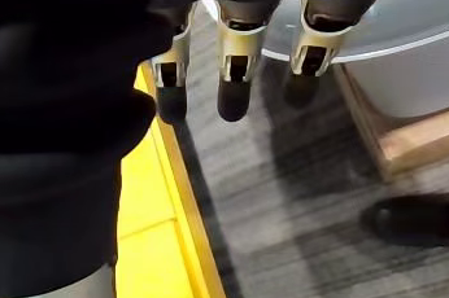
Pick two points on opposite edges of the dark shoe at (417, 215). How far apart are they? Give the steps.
Real size ~ 6.7 cm
Edge pixels: (417, 196), (417, 246)
Size in the image = 246 - 196 = 50 px
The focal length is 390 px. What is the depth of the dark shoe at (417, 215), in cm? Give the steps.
Distance = focal length * real size / size in the image = 390 * 6.7 / 50 = 52.3 cm
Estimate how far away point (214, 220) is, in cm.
66.3
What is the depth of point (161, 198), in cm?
46.0
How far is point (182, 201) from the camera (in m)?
0.46
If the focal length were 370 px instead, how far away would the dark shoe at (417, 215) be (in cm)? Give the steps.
Distance = focal length * real size / size in the image = 370 * 6.7 / 50 = 49.6 cm
